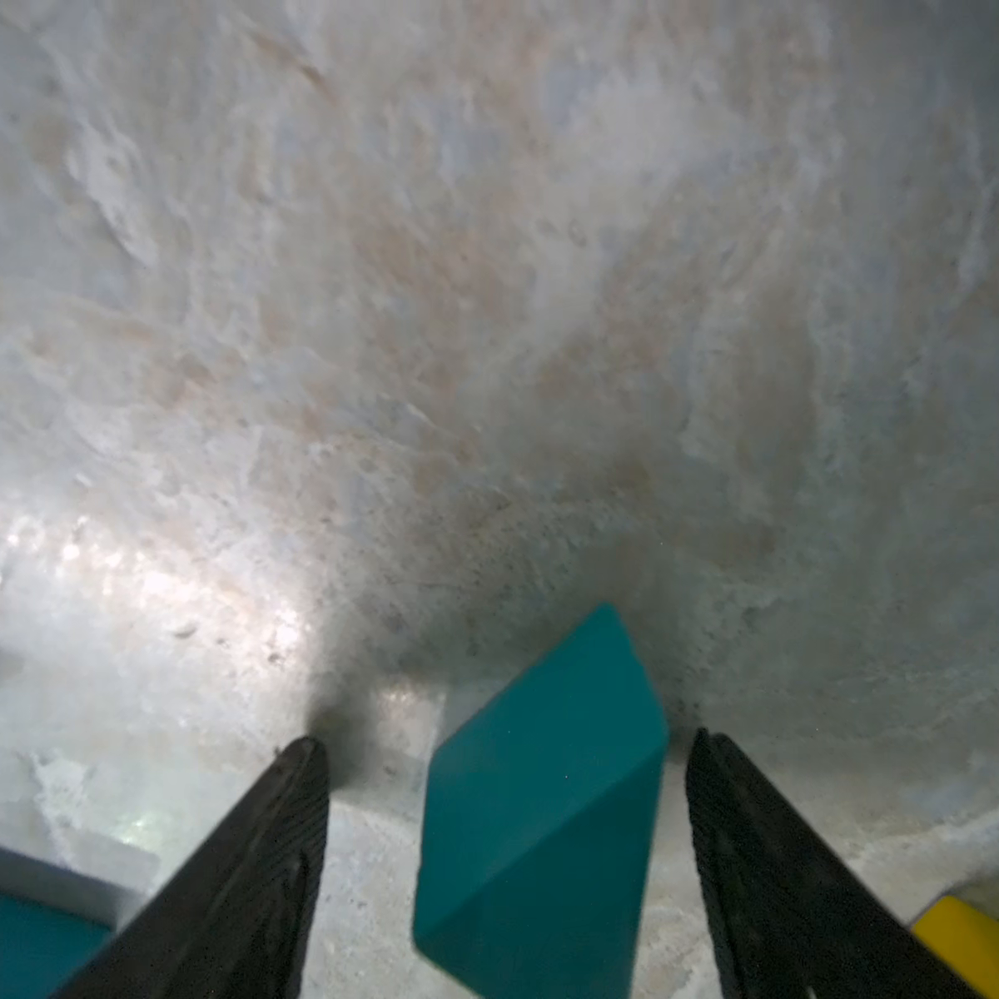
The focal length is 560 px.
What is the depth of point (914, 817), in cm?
10.2
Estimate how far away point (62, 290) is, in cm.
7.0
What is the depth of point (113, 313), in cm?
7.1
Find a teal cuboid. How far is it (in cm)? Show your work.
Location: (508, 945)
Edge pixels: (428, 784), (654, 818)
Span in the image = sqrt((654 - 428)^2 + (818 - 784)^2) = 229 px
Physical span ≈ 3.4 cm
Distance = focal length * physical span / span in the image = 560 * 3.4 / 229 = 8.3 cm
